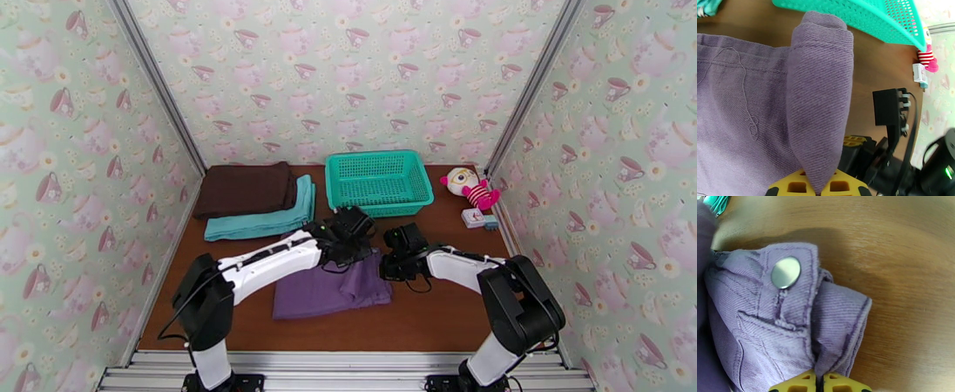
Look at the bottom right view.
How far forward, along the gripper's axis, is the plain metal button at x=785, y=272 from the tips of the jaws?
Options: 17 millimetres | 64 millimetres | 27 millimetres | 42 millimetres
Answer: 27 millimetres
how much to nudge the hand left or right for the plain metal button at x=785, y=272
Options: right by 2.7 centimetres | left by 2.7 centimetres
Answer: left by 2.7 centimetres
